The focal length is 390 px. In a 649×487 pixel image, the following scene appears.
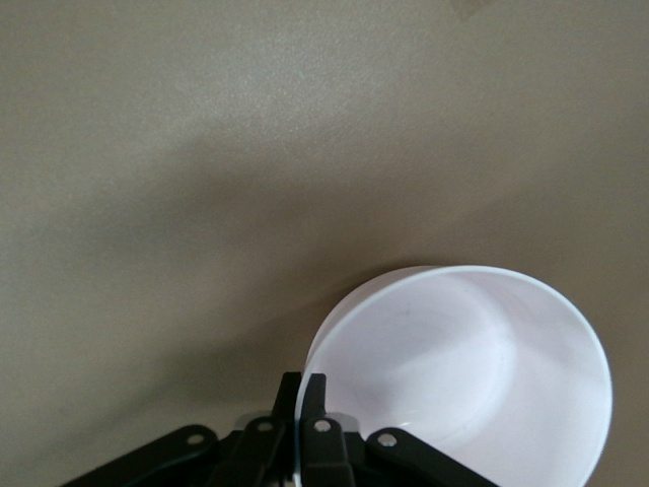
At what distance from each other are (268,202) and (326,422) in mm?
78

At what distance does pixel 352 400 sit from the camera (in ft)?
0.570

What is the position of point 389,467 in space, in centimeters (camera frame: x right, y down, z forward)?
(1.6, 5.7, 10.2)

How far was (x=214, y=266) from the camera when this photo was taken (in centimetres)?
14.9

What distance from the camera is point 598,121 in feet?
0.502

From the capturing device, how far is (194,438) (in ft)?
0.356

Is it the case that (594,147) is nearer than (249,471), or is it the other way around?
(249,471)

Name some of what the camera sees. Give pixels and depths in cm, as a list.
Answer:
- bowl (461, 370): 17.6 cm

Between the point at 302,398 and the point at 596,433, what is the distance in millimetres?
111

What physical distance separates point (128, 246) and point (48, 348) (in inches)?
2.06

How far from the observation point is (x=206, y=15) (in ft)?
0.421

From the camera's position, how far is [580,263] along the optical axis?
0.168 metres

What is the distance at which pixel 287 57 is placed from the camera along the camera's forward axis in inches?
5.28

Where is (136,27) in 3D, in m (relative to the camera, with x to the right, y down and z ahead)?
(-0.062, -0.072, 0.127)

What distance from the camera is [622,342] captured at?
181 mm

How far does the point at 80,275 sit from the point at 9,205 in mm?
33

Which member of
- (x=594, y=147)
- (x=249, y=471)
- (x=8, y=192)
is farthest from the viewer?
(x=594, y=147)

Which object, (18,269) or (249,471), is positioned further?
(18,269)
